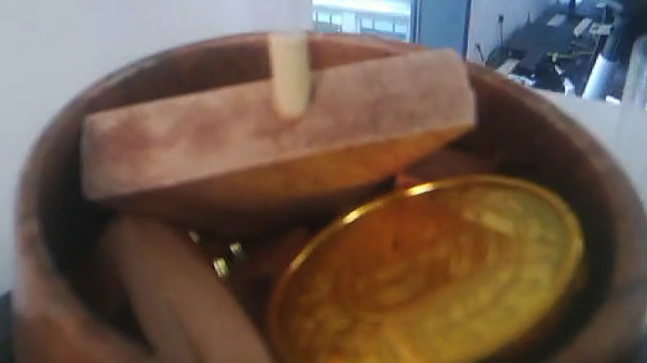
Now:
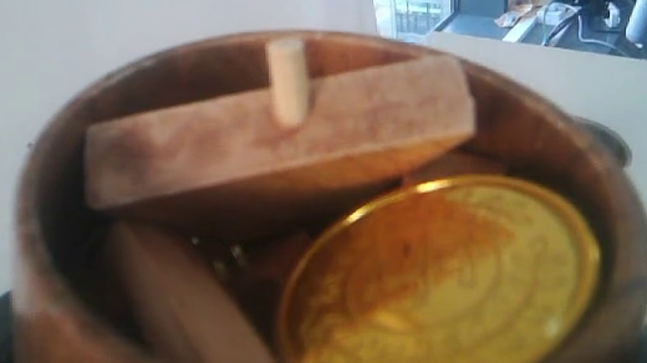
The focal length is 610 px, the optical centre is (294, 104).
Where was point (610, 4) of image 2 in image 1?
[565, 79]
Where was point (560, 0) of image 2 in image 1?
[517, 73]
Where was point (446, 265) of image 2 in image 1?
moved
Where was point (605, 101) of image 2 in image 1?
hidden
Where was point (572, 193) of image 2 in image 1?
on the gripper
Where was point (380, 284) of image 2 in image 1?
moved
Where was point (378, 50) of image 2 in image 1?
moved
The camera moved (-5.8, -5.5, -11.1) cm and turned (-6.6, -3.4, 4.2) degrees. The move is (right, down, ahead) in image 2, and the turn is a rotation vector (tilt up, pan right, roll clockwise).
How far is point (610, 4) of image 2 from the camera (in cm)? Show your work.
In image 1: (565, 79)
Lens distortion: small
Without the rotation = (565, 79) rotated by (6.6, 3.4, -4.2) degrees = (608, -16)
Disparity in y = -16 − 4 = -20 px
Pixels from centre = -16 − 104 = -120 px
Depth = (focal length × move down − pixels from centre × move ahead) ÷ disparity = (610 × (-5.5) − (-120) × (-11.1)) ÷ (-20) = (-3355 − 1332) ÷ (-20) = -4687 ÷ (-20) = 234.3 cm
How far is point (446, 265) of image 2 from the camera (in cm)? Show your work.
In image 1: it moved, so can't triangulate
Depth by eye ≈ 8.3 cm
